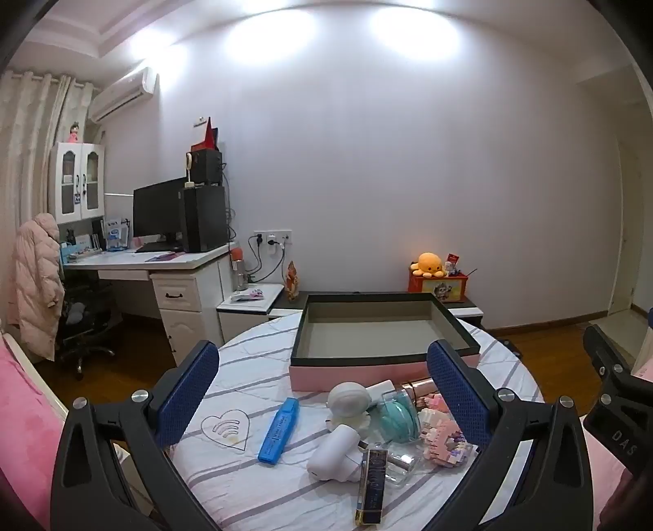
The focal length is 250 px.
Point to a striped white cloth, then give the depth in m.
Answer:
[245, 388], 0.327 m

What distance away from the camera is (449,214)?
4.584 feet

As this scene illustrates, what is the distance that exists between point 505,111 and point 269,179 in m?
1.735

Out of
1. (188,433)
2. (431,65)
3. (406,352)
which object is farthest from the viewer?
(431,65)

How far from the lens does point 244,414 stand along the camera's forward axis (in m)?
0.276

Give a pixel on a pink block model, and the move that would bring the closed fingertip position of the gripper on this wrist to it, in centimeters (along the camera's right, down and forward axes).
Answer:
[447,439], offset (13.5, 14.6, 6.5)

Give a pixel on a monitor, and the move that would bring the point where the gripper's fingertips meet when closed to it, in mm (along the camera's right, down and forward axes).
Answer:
(159, 213), offset (-1069, -407, 1278)

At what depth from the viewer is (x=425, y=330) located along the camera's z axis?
1.538 ft

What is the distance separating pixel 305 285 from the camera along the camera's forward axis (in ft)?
5.251

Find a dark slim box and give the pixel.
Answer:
[372,486]

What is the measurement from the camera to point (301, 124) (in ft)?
4.416

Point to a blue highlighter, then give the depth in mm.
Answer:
(278, 431), 241 mm

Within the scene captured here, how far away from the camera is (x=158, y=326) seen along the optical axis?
6.064 ft

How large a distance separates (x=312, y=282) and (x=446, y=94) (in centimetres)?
154.5

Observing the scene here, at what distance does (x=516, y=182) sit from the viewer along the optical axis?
126.7cm

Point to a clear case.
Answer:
(398, 417)

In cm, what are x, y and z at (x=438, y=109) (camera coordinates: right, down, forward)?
(74.6, -99.9, 122.2)

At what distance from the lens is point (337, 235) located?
1.503 m

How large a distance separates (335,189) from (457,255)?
88.4cm

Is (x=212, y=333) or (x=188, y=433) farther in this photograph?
(x=212, y=333)

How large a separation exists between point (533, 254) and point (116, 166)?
3.485 meters

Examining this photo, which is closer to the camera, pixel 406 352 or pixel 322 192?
pixel 406 352

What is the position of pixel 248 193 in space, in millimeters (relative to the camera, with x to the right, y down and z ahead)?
(-446, -470, 1490)
